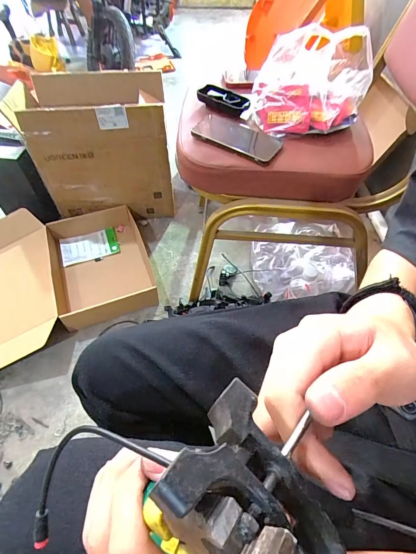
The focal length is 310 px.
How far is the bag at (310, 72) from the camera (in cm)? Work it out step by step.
Edge pixels: (254, 79), (372, 79)
True size ≈ 22.6 cm
Size in pixels = 372 − 254 = 118 px
Depth = focal length × true size / size in pixels = 310 × 22.6 / 118 = 59.4 cm
